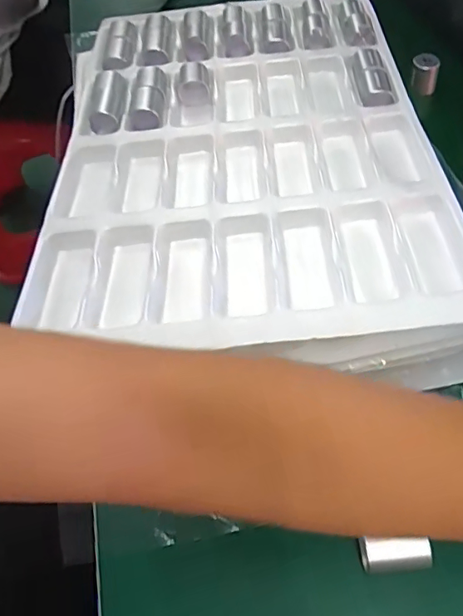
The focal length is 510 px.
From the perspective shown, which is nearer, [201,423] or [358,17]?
[201,423]

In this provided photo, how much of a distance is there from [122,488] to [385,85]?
1.335ft

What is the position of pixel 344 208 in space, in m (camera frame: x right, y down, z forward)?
(0.088, -0.077, 0.381)

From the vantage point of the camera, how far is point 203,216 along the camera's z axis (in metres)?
0.39

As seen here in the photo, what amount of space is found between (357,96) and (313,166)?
0.325ft

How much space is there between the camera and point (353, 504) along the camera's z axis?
0.23 meters

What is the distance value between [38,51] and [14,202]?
59.4 centimetres

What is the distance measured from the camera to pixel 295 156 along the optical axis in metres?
0.45

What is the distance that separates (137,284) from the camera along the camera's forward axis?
42.1 centimetres

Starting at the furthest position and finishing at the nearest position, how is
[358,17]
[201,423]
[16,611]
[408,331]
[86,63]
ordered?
[86,63]
[358,17]
[16,611]
[408,331]
[201,423]

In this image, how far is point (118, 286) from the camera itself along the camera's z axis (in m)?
0.42

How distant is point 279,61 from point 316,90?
5.1 centimetres

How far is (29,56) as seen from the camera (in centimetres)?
101.2

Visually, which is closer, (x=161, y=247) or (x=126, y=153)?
(x=161, y=247)

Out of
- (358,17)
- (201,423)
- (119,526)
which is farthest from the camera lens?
(358,17)

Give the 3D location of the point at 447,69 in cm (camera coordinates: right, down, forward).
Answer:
(69.8, -77.0, 151.2)

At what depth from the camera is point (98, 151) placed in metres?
0.46

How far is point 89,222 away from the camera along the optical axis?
1.318 ft

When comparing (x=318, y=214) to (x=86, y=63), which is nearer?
(x=318, y=214)

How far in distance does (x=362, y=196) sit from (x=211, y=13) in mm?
342

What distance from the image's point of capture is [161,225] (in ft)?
1.28

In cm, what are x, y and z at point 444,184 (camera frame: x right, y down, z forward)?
(16.3, -9.4, 36.9)

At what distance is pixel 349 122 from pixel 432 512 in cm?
33.0
